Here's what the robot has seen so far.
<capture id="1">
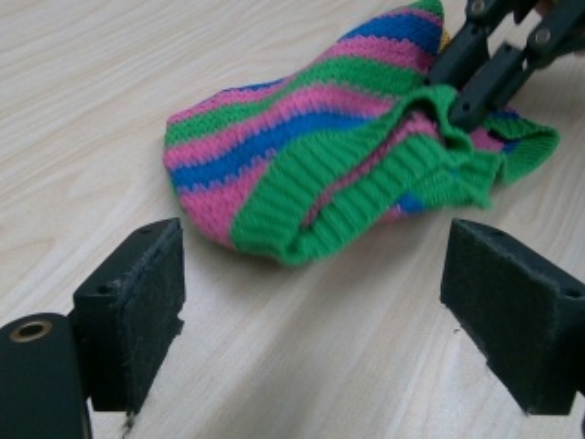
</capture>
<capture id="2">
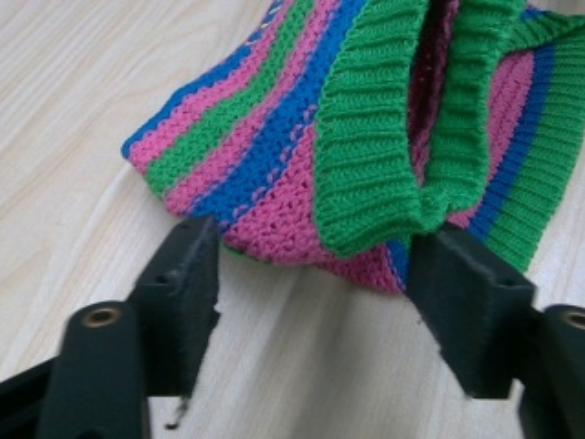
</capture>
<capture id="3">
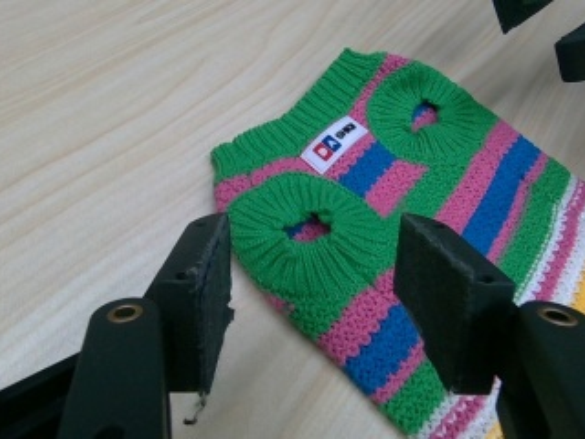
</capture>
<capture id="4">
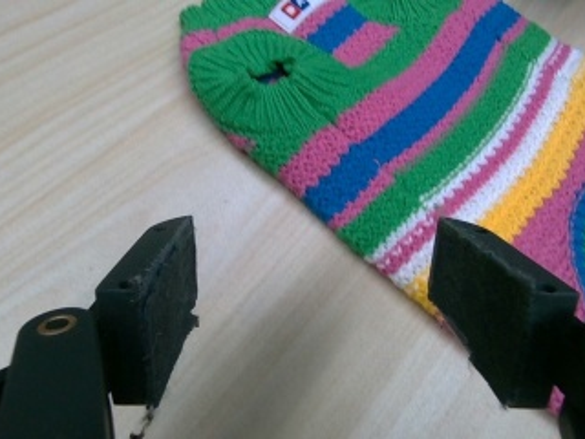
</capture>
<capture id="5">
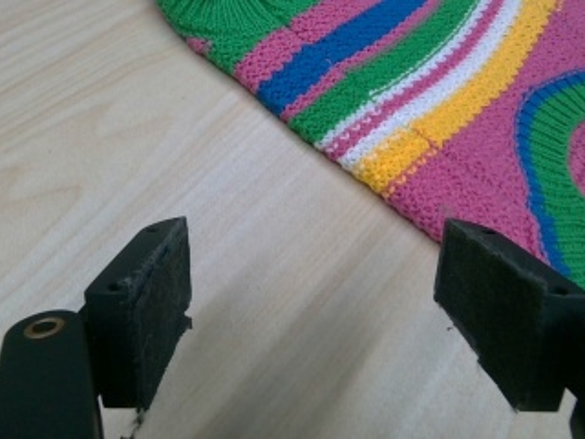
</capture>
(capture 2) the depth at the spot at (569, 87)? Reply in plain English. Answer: Looking through the camera, the spot at (569, 87) is about 16.2 cm away.
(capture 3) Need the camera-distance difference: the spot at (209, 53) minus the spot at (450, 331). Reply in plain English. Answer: From the viewpoint, the spot at (209, 53) is farther than the spot at (450, 331) by approximately 14.3 cm.
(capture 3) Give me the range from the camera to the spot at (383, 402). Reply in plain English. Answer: The spot at (383, 402) has a depth from the camera of 14.2 cm.
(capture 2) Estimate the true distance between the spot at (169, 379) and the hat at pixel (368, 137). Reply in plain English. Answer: Taking depth into account, the spot at (169, 379) and the hat at pixel (368, 137) are 6.1 cm apart.
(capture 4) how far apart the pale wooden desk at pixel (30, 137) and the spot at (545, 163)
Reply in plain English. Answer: The estimated distance from the spot at (545, 163) to the pale wooden desk at pixel (30, 137) is 20.9 cm.
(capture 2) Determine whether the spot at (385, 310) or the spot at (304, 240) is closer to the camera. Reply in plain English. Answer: The spot at (385, 310) and the spot at (304, 240) differ in depth, and the closer of them is the spot at (304, 240).
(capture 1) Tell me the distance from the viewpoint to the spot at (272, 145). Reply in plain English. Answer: The z-distance from the camera to the spot at (272, 145) is 16.1 cm.
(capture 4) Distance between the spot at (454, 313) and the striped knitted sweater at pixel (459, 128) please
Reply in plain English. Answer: The distance from the spot at (454, 313) to the striped knitted sweater at pixel (459, 128) is 10.3 cm.
